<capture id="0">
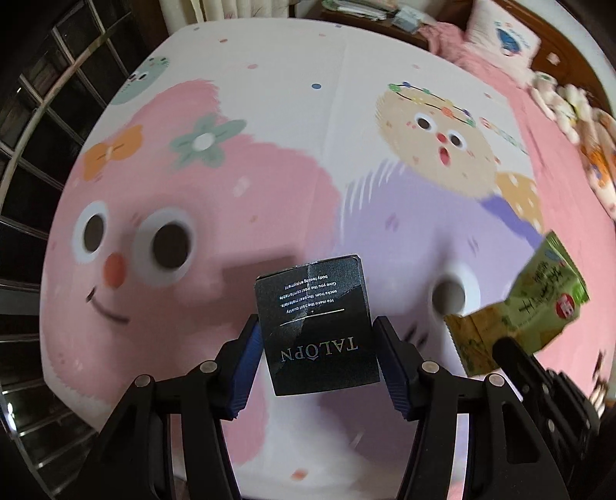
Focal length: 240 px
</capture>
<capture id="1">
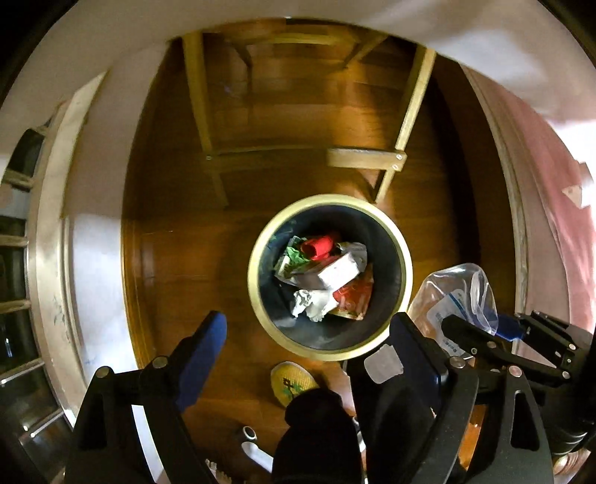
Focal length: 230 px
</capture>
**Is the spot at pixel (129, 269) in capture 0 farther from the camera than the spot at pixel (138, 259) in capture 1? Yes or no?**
No

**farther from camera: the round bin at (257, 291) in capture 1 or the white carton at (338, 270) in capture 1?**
white carton

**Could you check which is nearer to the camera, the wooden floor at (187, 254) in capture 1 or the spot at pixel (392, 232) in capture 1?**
spot at pixel (392, 232) in capture 1

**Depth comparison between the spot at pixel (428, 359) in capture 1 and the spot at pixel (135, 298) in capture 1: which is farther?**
spot at pixel (135, 298) in capture 1

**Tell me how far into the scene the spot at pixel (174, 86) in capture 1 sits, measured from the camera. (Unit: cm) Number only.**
53

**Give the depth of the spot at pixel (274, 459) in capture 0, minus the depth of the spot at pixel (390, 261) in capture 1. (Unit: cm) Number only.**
-20

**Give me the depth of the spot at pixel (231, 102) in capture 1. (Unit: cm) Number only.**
55

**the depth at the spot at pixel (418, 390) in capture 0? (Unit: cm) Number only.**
6

